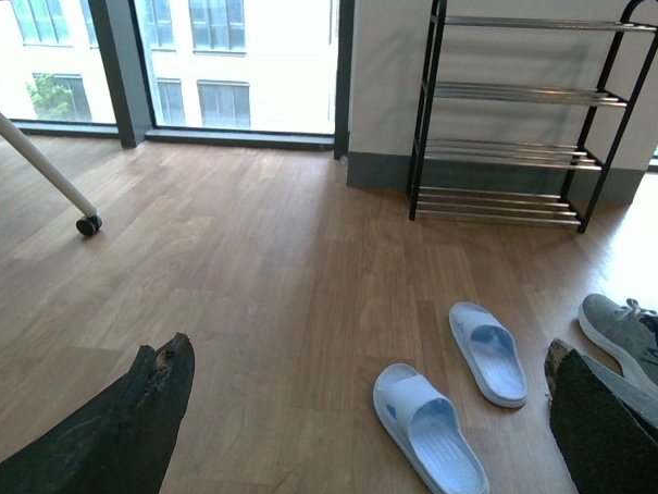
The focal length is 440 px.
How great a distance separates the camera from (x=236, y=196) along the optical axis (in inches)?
54.07

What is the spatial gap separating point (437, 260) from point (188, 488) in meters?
0.727

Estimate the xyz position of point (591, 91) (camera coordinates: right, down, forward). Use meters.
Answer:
(0.687, -0.406, 1.141)

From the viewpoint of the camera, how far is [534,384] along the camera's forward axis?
744 mm

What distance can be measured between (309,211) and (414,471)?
0.821 m

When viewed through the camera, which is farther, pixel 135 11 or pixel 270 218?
pixel 135 11

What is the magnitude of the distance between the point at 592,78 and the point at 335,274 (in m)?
0.880

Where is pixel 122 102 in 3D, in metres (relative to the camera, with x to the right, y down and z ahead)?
(-0.803, -0.559, 1.686)

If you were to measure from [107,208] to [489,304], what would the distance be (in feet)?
3.612

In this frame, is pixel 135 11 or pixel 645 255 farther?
pixel 135 11

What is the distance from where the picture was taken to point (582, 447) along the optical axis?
0.278ft

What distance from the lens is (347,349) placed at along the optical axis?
0.801 m

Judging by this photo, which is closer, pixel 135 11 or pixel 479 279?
pixel 479 279

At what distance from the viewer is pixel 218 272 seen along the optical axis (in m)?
1.005

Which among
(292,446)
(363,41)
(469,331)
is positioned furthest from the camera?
(363,41)

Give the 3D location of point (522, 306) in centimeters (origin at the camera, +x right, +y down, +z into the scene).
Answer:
(40.9, 12.6, 91.3)

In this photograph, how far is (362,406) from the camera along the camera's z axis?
2.294ft

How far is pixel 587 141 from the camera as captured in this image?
1269 millimetres

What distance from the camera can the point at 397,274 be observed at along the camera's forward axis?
3.304ft

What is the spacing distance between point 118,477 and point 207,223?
1189mm

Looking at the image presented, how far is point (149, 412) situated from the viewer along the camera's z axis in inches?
3.08

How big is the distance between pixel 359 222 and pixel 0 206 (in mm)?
1081

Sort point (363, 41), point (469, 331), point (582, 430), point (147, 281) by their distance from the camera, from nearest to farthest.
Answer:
1. point (582, 430)
2. point (469, 331)
3. point (147, 281)
4. point (363, 41)
